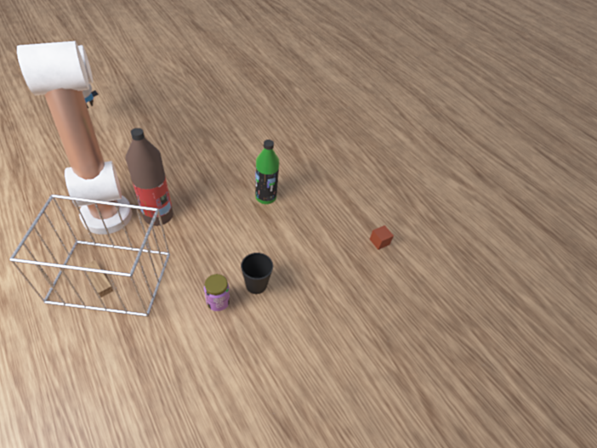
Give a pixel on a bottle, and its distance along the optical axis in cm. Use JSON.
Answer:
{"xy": [267, 174], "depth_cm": 121.5}

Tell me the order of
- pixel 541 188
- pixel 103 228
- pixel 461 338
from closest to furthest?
pixel 461 338 → pixel 103 228 → pixel 541 188

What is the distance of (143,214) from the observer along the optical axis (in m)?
1.198

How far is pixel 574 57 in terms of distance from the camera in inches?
86.19

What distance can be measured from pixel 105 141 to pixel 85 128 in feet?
1.479

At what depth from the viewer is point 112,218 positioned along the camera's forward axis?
1.175 m

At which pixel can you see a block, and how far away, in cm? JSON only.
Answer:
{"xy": [99, 280], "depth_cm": 105.7}

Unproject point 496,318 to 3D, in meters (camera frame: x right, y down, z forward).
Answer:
(0.545, 0.261, 1.131)

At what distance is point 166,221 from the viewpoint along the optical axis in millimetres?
1221

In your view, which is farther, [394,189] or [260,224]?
[394,189]

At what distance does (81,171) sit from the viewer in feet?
3.443

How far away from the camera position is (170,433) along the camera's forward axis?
34.16 inches

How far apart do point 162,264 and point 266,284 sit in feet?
0.945

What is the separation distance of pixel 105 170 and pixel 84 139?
0.316 feet

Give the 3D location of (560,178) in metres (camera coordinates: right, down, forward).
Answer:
(0.975, -0.171, 1.545)

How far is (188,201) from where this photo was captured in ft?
4.232

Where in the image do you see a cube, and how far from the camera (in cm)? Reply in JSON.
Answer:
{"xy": [381, 237], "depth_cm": 121.5}

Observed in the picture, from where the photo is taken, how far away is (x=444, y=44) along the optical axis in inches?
84.13

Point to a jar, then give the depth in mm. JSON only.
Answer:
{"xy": [217, 292], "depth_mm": 990}

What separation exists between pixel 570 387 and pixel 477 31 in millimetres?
1948

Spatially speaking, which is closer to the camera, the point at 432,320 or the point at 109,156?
the point at 432,320
